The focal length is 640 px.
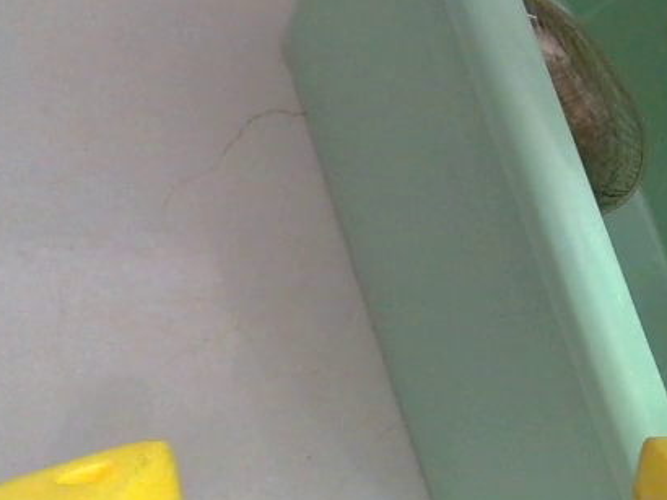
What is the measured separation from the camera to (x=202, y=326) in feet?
0.960

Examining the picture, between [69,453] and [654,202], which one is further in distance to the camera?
[654,202]

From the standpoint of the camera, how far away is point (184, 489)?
276mm

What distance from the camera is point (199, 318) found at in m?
0.293

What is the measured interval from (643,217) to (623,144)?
0.085 meters

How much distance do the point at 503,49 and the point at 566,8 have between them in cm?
30.0

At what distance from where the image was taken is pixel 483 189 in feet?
0.596

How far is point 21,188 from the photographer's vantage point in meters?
0.283

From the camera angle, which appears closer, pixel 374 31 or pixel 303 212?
pixel 374 31

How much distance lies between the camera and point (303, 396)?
299 mm

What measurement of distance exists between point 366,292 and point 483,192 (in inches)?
5.42

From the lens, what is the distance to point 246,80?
32.5cm

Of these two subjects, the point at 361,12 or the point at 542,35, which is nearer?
the point at 361,12

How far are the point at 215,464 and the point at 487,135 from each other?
18.9 cm

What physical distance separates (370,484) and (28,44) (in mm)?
253

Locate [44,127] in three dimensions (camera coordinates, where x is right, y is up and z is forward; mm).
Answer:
(-126, 54, 291)

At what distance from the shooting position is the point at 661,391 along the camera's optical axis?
5.23 inches

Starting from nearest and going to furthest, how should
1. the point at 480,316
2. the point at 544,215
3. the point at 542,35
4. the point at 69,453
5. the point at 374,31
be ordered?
the point at 544,215
the point at 480,316
the point at 374,31
the point at 69,453
the point at 542,35

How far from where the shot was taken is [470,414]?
23.4 centimetres

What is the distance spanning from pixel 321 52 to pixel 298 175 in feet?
0.211

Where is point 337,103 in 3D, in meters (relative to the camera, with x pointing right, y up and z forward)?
(0.002, 0.065, 0.282)

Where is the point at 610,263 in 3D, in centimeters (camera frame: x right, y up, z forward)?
(6.1, -0.3, 13.6)

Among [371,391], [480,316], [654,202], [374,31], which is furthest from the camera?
[654,202]
